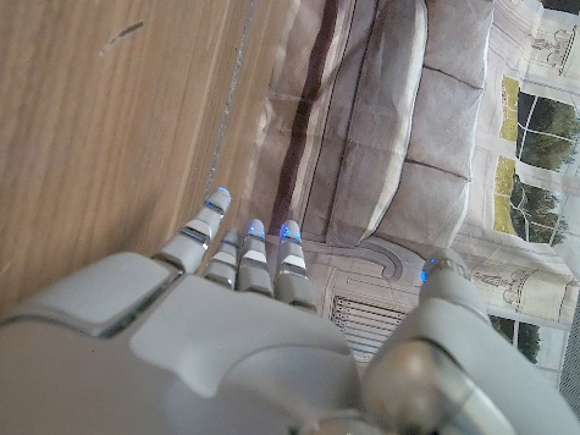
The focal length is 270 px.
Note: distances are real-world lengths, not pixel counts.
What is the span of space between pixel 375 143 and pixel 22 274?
21.70 inches

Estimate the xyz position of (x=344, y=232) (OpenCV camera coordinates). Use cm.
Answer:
(11.2, 3.0, 56.1)

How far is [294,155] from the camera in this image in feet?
1.898

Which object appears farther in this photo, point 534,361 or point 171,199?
point 534,361

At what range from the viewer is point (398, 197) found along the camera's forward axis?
55.1 cm

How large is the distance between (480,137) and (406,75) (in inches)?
7.95

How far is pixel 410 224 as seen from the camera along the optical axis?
0.560m

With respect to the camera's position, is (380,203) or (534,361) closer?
(380,203)

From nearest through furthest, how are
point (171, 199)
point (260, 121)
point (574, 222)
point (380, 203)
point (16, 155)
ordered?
point (16, 155) < point (171, 199) < point (380, 203) < point (260, 121) < point (574, 222)

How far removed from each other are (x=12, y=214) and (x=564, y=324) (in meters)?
0.949

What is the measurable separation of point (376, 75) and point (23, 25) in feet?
1.956

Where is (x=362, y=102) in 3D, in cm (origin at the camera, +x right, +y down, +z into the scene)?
(14.7, -21.7, 57.1)

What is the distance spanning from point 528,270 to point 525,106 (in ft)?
1.178

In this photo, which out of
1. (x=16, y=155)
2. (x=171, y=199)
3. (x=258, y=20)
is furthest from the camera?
(x=258, y=20)

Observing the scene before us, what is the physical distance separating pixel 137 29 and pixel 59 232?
3.95 inches

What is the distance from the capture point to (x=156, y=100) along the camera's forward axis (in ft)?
0.572

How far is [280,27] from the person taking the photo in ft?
1.872

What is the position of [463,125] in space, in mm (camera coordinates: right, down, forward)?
(364, -178, 588)

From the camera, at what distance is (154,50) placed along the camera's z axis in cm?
16.0

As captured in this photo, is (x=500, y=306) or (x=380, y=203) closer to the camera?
(x=380, y=203)

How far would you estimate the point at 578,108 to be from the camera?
2.167 feet

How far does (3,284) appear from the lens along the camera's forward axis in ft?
0.325

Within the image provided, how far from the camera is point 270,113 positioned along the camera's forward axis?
59.9 centimetres
